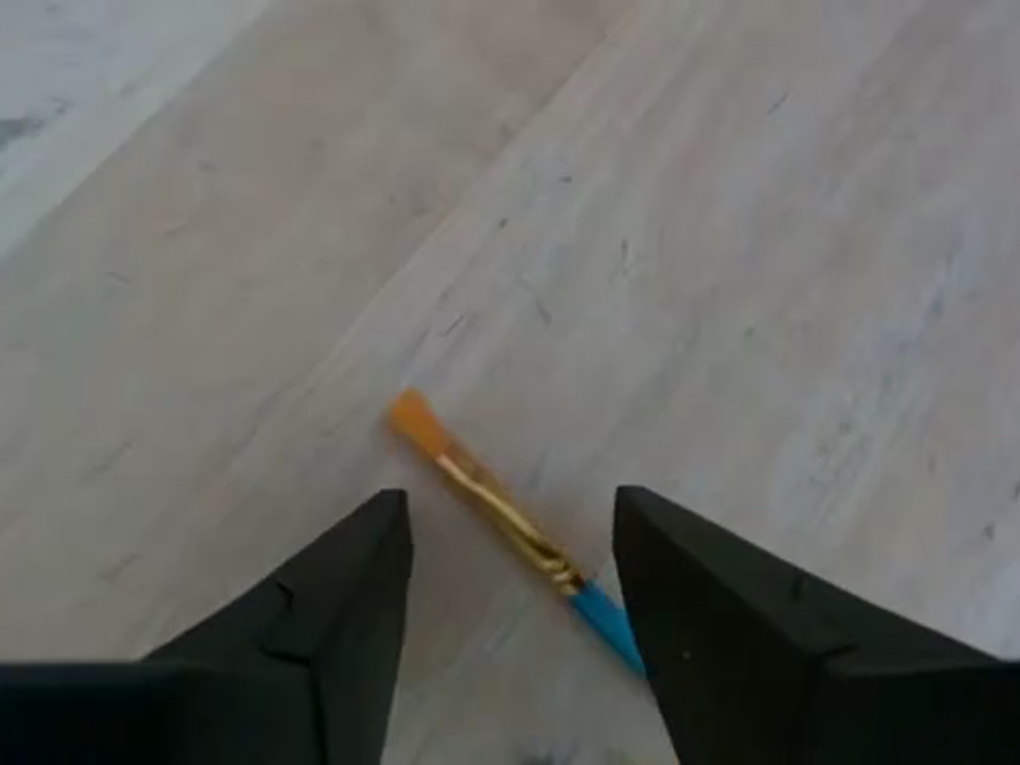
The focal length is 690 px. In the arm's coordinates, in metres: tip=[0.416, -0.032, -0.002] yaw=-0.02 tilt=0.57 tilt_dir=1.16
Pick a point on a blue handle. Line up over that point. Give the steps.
Blue handle: at (593, 604)
Spot straight below the gripper: (501, 510)
Offset right in the picture ≈ 0.015 m
Offset up in the picture ≈ -0.016 m
Picture right, in the arm's axes = (cos(yaw), sin(yaw)) = (cos(-0.02), sin(-0.02)) = (1.000, -0.020)
Picture up, in the arm's axes = (-sin(yaw), cos(yaw)) = (0.020, 1.000)
Move = offset right × picture right + offset up × picture up = 0.015 × (1.000, -0.020) + (-0.016) × (0.020, 1.000) = (0.015, -0.016) m
New position = tip + move = (0.416, -0.032) + (0.015, -0.016) = (0.431, -0.048) m
Length of the move = √(0.015² + (-0.016)²) = 0.022 m
Lined up before the move (within 0.02 m)? 0.022 ≥ 0.02, so no
